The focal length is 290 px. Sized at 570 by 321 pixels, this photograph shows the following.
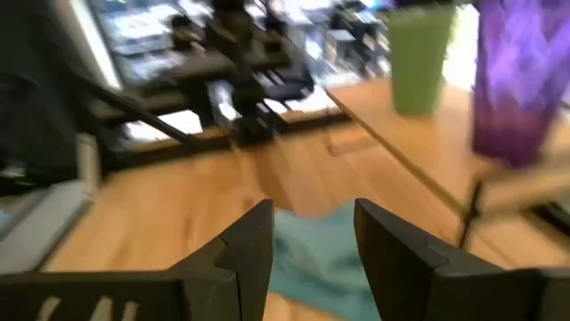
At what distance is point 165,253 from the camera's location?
44.4 centimetres

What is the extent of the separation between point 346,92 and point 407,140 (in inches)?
8.81

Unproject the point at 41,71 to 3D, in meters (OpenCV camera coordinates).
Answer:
(-0.511, -0.183, 0.587)

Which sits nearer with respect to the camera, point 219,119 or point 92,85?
point 92,85

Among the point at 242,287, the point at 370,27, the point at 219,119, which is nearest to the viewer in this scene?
the point at 242,287

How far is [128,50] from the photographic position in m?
3.421

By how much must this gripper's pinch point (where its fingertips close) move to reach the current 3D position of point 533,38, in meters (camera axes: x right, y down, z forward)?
(0.175, -0.112, 0.110)

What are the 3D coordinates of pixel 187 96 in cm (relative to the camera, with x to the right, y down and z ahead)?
(-35.6, -22.2, 99.9)

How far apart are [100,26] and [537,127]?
160.85 inches

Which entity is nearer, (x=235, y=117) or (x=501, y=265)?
(x=501, y=265)

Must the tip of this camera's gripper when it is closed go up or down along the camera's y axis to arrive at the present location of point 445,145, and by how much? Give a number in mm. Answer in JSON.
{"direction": "up", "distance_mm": 35}

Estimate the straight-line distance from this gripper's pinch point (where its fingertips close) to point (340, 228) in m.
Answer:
0.264

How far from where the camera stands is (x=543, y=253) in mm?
354

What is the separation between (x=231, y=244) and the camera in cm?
7.0

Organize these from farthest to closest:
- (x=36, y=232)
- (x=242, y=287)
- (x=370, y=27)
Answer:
(x=370, y=27) > (x=36, y=232) > (x=242, y=287)

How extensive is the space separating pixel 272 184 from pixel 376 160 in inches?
8.60

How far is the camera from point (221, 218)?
50.2cm

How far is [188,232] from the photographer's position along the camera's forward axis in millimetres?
481

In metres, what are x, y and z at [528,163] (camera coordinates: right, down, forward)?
(0.222, 0.003, 0.267)

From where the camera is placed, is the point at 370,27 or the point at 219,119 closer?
the point at 219,119

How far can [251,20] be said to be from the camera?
474 millimetres

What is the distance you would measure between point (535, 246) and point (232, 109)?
0.594 meters

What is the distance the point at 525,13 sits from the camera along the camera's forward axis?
218 mm

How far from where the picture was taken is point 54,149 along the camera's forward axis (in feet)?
2.264

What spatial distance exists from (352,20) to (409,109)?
9.692 feet

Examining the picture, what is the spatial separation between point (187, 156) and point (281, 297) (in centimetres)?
49.4

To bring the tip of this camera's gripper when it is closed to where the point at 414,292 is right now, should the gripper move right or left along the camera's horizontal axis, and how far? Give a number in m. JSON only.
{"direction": "right", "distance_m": 0.017}
